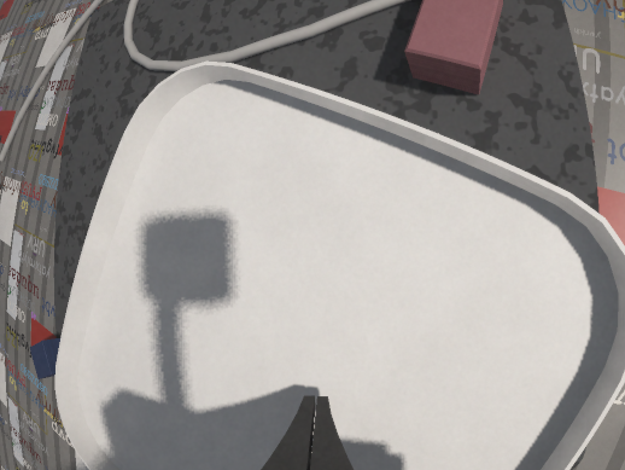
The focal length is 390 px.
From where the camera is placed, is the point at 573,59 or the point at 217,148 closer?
the point at 573,59

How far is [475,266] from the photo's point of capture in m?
0.145

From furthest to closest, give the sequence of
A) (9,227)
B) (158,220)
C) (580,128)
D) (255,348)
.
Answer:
(9,227) → (158,220) → (255,348) → (580,128)

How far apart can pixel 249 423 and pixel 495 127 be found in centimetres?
17.7

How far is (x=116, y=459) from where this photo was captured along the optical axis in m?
0.214

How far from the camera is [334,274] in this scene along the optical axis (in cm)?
16.6

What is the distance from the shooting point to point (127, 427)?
21.0 cm

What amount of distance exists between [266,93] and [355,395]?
14.7 cm

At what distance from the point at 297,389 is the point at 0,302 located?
30.9 cm

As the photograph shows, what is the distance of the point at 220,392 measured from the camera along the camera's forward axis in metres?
0.184

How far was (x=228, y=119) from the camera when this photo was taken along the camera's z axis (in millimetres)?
191

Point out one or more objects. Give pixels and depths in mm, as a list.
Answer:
- block (456,24): 129 mm
- tray (338,296): 165 mm

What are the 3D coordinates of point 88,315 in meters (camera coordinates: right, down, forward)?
(-0.145, 0.053, 0.223)

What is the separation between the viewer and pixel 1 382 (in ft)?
0.942

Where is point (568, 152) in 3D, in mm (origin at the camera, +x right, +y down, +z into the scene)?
(105, -33, 135)

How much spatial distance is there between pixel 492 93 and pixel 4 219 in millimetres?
393

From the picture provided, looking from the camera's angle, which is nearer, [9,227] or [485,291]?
[485,291]

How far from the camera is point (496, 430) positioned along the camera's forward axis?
0.136 meters
